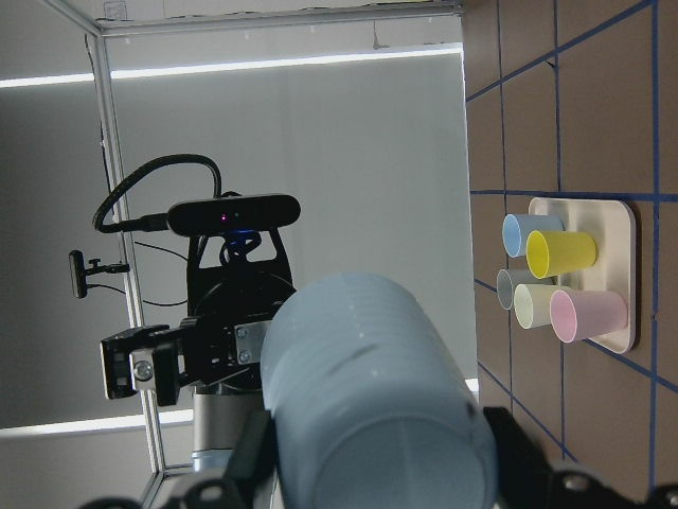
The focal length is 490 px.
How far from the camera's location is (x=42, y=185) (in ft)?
7.61

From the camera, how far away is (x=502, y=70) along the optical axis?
3.444 feet

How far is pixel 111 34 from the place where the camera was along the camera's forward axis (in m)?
1.24

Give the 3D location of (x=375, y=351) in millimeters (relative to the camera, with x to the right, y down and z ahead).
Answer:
(9, 25, 130)

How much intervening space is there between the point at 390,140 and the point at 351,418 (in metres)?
2.22

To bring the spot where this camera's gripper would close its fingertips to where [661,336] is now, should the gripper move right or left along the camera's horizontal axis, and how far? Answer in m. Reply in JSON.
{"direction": "right", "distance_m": 0.402}

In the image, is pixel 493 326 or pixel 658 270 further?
pixel 493 326

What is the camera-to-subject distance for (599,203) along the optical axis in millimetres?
739

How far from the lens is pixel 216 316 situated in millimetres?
277

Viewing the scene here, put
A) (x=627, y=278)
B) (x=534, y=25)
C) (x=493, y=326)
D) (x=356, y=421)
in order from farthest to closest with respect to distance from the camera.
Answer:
(x=493, y=326) → (x=534, y=25) → (x=627, y=278) → (x=356, y=421)

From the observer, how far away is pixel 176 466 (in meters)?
1.46

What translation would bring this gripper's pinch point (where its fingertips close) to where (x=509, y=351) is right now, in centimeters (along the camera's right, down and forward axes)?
(37.9, 16.8, 98.8)

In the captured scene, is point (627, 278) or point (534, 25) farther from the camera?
point (534, 25)

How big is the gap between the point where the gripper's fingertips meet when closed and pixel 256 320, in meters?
0.14

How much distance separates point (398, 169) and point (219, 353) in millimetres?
2088

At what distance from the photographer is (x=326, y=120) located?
223.1 cm

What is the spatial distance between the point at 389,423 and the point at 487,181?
115.1cm

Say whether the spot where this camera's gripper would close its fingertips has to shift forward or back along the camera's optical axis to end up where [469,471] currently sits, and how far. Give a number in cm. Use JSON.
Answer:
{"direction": "back", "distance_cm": 3.6}

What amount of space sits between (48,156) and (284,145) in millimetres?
1111

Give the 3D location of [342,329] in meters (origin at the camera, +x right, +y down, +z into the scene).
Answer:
(0.000, 0.022, 0.143)

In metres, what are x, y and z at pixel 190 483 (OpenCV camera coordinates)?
(-0.034, 0.052, 0.111)

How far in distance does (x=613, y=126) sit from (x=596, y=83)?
0.08m

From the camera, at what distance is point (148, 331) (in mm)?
258

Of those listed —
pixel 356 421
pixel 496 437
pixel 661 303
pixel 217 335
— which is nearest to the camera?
pixel 356 421

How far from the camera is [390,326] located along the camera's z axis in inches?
5.57

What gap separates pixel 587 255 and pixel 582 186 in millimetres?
115

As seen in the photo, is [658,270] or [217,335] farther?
[658,270]
